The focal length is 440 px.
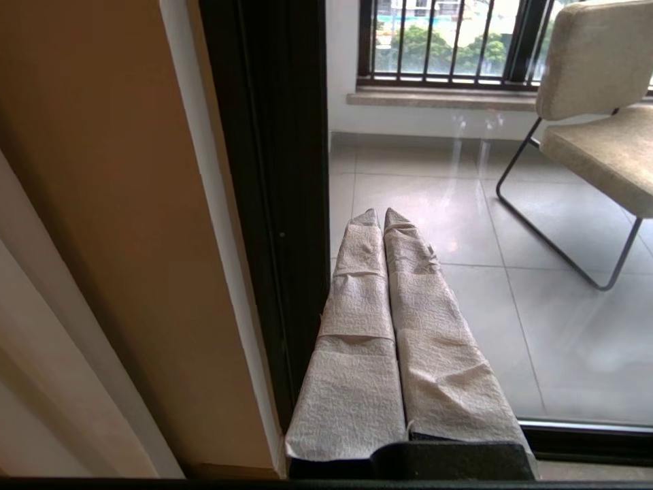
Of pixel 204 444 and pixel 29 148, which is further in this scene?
pixel 204 444

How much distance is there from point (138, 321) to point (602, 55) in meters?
1.60

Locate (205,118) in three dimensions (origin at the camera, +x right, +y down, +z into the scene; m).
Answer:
(-0.126, -0.132, 0.478)

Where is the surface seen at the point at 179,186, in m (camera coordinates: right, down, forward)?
(-0.152, -0.060, 0.475)

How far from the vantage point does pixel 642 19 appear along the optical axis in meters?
1.42

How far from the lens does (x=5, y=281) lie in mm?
432

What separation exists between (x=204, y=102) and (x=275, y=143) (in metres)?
0.12

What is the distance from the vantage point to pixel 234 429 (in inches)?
32.29

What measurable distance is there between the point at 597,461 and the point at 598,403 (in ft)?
0.50

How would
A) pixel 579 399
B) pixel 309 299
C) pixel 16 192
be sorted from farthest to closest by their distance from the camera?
pixel 579 399, pixel 309 299, pixel 16 192

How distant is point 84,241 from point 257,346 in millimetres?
331

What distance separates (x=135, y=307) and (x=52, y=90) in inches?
11.58

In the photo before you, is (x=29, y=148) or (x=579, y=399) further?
(x=579, y=399)

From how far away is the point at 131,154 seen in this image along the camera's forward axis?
454 millimetres

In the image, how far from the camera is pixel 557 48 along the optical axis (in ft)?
4.59

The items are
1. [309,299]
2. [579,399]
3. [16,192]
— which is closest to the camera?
[16,192]

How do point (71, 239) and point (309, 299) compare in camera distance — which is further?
point (309, 299)

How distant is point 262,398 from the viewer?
79.9 cm

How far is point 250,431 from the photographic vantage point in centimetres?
82.4

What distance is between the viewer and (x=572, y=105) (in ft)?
4.96

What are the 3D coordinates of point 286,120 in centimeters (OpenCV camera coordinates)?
(-4.8, -15.5, 56.4)

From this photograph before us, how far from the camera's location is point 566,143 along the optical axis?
4.730 feet

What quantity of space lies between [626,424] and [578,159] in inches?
31.36
